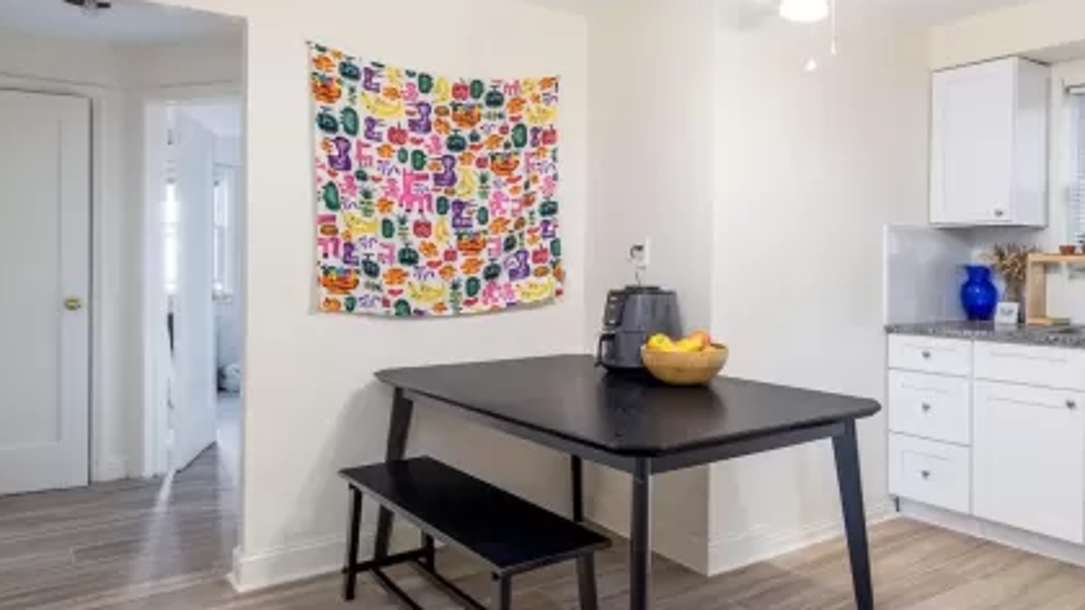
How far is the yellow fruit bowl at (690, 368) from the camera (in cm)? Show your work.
Edge pixels: (642, 364), (726, 360)
Real size ≈ 26.0 cm
Apparent size = sqrt((726 - 642)^2 + (364 - 360)^2) = 84 px
Focal length ≈ 870 px
Depth = focal length * real size / apparent size = 870 * 26.0 / 84 = 269.3 cm
